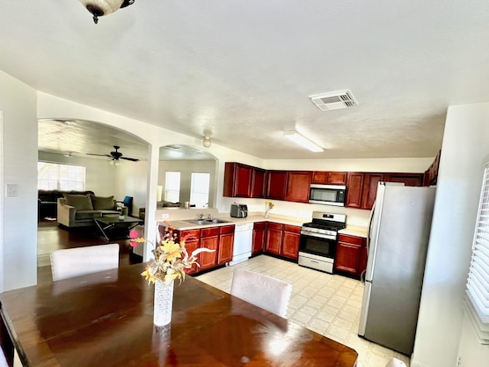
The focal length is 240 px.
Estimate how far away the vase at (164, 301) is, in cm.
120.2
